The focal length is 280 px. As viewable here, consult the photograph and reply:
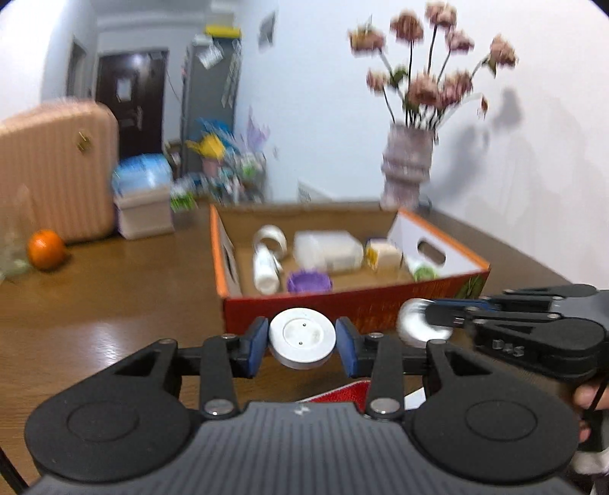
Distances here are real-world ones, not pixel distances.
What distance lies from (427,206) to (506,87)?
46.0 centimetres

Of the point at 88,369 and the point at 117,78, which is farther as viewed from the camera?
the point at 117,78

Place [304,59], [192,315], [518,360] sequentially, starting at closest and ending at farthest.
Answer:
1. [518,360]
2. [192,315]
3. [304,59]

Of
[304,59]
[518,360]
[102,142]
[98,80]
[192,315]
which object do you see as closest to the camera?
[518,360]

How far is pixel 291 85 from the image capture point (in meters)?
1.62

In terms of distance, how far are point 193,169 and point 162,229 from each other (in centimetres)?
267.0

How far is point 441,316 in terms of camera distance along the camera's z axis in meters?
0.20

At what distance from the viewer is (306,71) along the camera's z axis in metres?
1.44

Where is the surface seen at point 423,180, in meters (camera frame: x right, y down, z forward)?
(0.311, -0.191, 0.676)

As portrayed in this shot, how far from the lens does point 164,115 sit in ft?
12.26

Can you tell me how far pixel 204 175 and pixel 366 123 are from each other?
2.10 metres

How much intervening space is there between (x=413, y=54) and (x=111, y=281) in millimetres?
1105

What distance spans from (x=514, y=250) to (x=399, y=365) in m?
0.74

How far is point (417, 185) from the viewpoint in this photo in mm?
693

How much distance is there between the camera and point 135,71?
3.14 metres

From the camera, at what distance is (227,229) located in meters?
0.42

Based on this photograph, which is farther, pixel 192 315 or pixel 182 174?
pixel 182 174

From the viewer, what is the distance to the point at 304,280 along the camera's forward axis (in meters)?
0.35

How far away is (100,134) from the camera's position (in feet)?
1.10

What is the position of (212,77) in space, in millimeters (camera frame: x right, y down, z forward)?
(-939, -1833, 2430)

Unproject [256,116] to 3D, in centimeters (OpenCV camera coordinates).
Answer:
(-39.4, -115.9, 217.8)

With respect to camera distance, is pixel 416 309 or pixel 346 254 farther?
pixel 346 254

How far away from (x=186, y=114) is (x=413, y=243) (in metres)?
2.85
